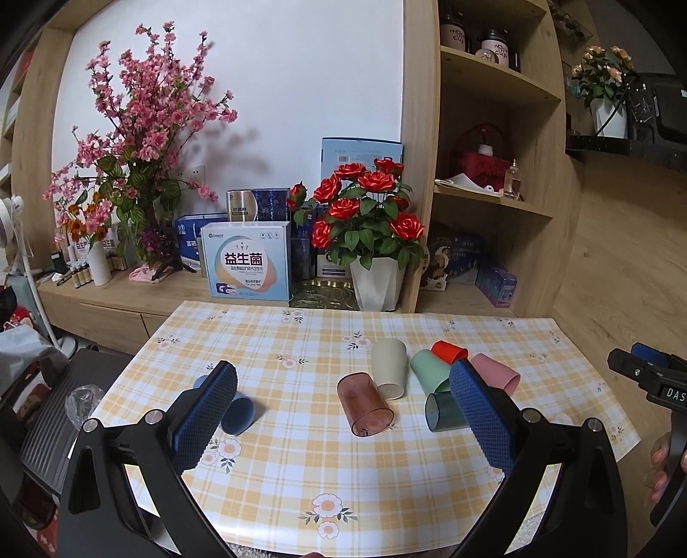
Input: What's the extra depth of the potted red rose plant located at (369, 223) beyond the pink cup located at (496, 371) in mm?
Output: 153 millimetres
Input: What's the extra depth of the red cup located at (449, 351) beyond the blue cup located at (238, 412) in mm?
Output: 119 millimetres
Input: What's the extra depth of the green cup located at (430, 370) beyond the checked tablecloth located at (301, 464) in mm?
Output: 124 millimetres
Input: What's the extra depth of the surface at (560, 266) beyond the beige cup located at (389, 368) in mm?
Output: 192 millimetres
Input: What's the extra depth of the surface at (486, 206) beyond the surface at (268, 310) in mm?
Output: 200 millimetres
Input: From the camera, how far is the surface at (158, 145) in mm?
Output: 626 millimetres
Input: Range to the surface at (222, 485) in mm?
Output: 266 millimetres
